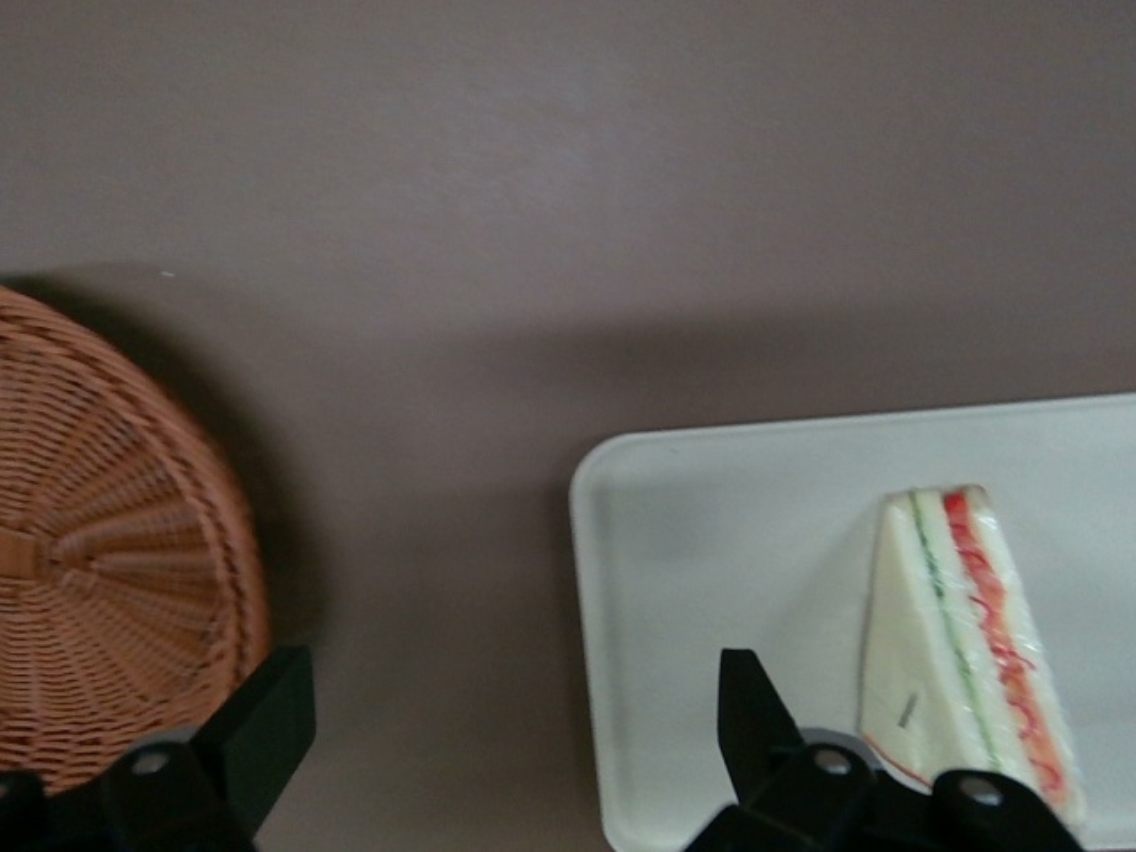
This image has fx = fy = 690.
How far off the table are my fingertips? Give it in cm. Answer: Around 18.5 cm.
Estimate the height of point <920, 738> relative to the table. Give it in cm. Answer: Around 5.4 cm.
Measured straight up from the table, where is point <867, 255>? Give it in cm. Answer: Around 0.0 cm.
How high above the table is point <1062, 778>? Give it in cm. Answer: Around 9.4 cm.
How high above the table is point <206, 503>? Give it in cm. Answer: Around 5.5 cm.
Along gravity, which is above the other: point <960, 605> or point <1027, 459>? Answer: Point <960, 605>.
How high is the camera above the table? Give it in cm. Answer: Around 32.9 cm.
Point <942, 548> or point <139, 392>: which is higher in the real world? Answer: Point <139, 392>.
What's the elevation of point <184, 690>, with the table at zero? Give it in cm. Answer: Around 1.8 cm.
